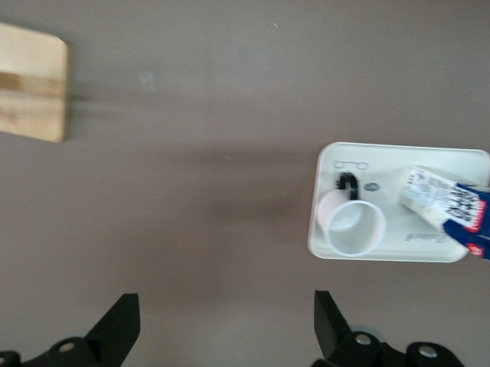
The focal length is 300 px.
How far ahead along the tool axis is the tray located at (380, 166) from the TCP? 0.362 m.
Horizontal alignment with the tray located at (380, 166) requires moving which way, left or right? Right.
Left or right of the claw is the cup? Right.
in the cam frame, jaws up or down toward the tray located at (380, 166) Up.
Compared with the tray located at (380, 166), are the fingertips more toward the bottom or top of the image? Bottom.
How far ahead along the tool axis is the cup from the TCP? 0.381 m.
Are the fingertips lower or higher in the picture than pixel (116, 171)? Lower.
